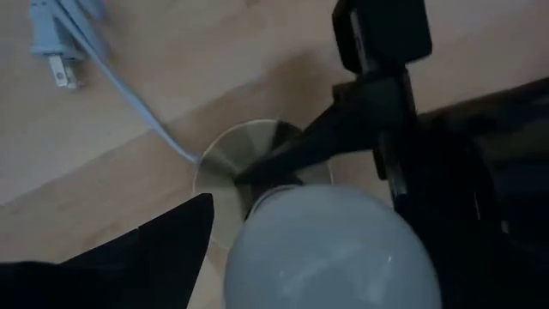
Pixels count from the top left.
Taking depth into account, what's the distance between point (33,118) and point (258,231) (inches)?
6.9 inches

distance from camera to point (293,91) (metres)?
0.203 metres

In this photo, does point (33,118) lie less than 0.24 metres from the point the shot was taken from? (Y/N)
Y

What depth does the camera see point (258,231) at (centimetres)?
7.8 centimetres

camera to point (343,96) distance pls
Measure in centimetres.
13.3 centimetres

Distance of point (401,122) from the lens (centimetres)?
12.7 centimetres

